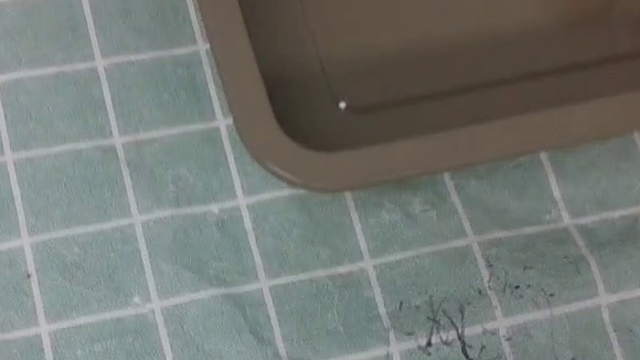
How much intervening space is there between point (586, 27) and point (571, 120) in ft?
0.476

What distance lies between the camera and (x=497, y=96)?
486 millimetres

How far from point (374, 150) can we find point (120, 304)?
5.17 inches

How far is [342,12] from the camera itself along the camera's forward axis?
48.9 centimetres

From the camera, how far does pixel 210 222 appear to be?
435 millimetres

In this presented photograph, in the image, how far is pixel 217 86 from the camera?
462 mm

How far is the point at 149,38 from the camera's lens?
46.7cm

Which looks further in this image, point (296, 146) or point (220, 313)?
point (220, 313)

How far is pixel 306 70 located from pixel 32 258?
154 mm

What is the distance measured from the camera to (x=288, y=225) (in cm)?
44.1

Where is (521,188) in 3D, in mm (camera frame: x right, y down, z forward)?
(92, 4, 470)

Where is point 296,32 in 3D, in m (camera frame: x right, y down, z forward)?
(-0.012, -0.069, 0.480)

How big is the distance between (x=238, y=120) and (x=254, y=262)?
0.093 metres

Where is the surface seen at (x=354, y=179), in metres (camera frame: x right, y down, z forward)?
(0.012, 0.000, 0.357)

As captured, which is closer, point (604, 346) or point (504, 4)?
point (604, 346)

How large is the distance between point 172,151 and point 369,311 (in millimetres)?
113

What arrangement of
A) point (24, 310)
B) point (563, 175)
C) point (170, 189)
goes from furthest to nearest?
point (563, 175) → point (170, 189) → point (24, 310)

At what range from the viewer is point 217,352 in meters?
0.412

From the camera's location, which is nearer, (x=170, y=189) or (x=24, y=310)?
(x=24, y=310)

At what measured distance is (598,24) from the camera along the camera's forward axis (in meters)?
0.511

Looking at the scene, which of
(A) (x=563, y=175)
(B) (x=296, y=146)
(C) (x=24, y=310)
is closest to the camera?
(B) (x=296, y=146)

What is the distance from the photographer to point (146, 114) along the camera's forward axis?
1.479 ft

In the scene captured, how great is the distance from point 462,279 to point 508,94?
98 mm
